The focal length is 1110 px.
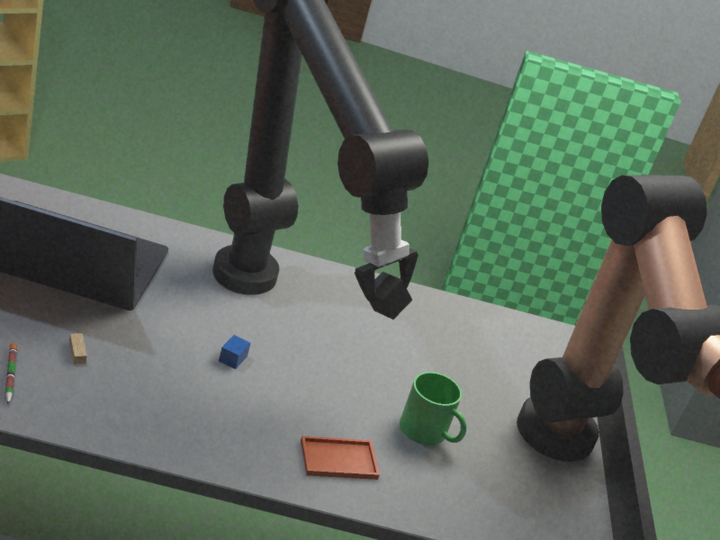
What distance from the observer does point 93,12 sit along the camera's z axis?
15.219ft

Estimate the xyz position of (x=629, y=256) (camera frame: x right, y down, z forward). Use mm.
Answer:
(413, -21, 1697)

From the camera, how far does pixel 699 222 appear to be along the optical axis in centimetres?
167.4

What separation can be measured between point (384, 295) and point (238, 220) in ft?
1.267

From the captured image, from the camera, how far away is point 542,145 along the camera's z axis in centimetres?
300.7

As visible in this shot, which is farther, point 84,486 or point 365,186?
point 84,486

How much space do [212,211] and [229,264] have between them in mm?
1572

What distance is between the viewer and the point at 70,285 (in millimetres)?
1907

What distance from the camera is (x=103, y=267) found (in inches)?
72.60

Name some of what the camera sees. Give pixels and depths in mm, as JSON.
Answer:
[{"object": "laptop", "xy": [76, 255], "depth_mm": 1835}, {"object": "block", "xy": [234, 352], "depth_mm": 1854}]

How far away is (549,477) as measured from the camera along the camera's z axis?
1.839 m

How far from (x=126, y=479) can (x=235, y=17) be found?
2902mm

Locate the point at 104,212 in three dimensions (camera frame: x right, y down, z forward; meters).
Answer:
(-0.496, -0.111, 2.154)

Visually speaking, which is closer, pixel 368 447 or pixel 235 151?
pixel 368 447

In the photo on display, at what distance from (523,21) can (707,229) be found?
6.174 feet

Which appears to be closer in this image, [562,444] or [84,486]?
[562,444]

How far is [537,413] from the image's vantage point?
191.5 centimetres

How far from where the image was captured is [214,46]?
15.287 ft
